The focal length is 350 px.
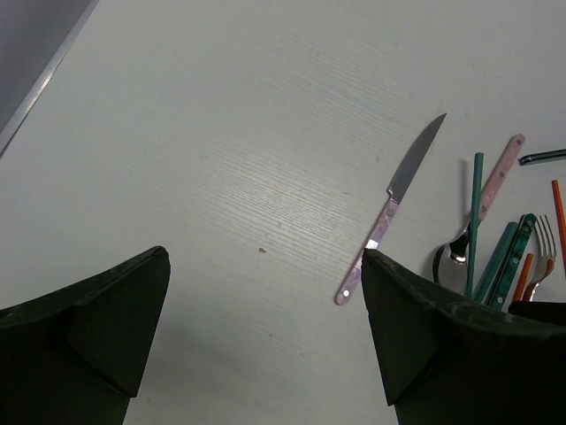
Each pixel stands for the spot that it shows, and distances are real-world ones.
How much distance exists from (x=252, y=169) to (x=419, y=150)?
18.0cm

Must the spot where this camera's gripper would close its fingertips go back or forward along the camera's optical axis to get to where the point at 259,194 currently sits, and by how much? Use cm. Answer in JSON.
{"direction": "forward", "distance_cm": 19.0}

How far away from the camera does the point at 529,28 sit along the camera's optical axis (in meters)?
0.407

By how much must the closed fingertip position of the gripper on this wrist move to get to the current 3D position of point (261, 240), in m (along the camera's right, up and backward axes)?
(-0.009, -0.007, -0.185)

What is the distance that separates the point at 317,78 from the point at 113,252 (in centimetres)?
26.6

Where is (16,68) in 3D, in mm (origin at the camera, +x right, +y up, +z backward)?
(-248, 140, -328)

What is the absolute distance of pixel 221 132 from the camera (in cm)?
34.2

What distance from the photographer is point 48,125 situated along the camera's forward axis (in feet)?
1.055

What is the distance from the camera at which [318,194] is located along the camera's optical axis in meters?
0.347

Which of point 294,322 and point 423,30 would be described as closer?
point 294,322

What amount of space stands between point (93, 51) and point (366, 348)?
39.2 centimetres

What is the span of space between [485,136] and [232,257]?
1.001ft

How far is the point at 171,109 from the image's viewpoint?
1.111 ft

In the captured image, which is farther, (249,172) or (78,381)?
(249,172)

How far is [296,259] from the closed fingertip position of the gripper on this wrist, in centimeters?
19.0

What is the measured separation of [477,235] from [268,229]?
213mm

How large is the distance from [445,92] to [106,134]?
1.171 feet

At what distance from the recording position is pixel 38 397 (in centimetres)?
7.1

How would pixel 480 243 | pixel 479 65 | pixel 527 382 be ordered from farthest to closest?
pixel 479 65
pixel 480 243
pixel 527 382

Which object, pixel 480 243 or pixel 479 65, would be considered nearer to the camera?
pixel 480 243

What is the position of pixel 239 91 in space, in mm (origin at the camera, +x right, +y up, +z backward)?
(-37, 125, -350)

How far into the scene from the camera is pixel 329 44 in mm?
369

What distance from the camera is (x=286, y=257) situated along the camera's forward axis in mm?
335

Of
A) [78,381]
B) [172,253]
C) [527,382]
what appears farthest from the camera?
[172,253]

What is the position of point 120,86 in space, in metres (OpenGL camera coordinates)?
(-0.151, 0.126, -0.335)

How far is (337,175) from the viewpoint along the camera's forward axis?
35.2 centimetres

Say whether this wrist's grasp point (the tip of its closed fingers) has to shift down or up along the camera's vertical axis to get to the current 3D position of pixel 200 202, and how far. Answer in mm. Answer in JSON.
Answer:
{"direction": "up", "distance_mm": 30}
